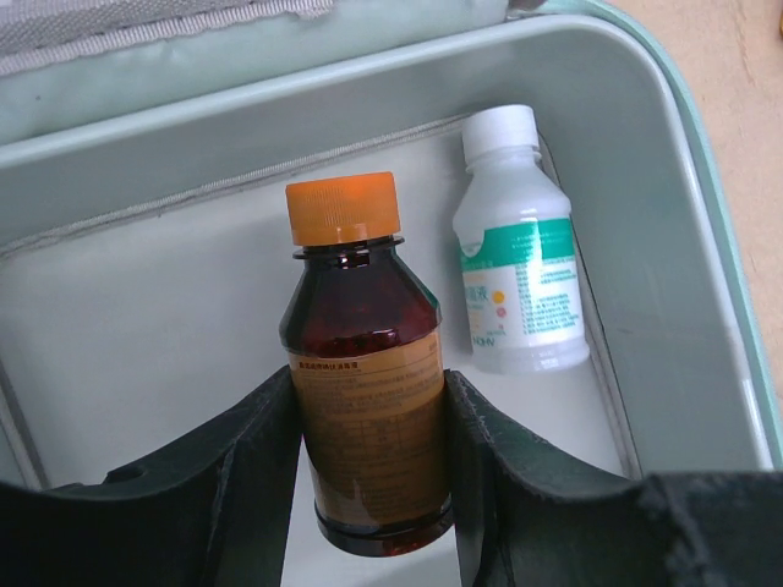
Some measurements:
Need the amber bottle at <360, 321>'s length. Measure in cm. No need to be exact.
About 10 cm, I think.
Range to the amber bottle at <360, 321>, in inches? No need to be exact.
Approximately 4 in.
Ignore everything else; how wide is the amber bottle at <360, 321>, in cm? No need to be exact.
Approximately 4 cm.
